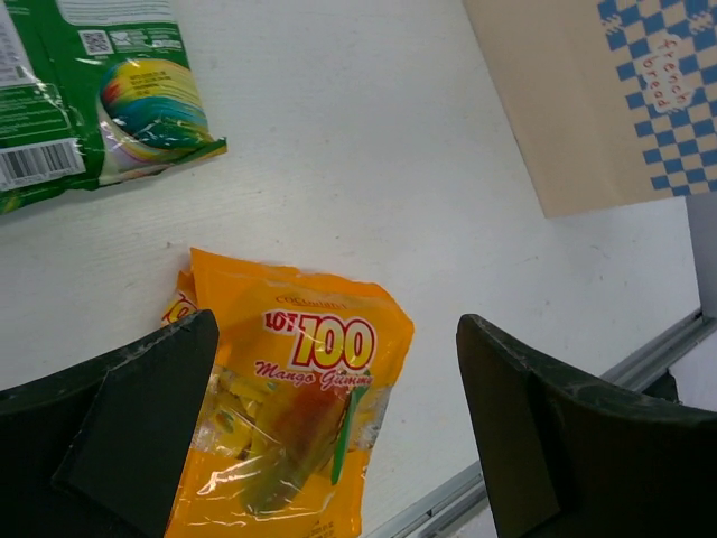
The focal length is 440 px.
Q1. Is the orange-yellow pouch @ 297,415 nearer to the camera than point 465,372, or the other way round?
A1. point 465,372

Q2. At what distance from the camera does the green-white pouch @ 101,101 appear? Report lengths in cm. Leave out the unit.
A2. 21.7

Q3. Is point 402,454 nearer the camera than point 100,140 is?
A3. no

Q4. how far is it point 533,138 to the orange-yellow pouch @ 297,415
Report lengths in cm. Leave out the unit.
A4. 33.3

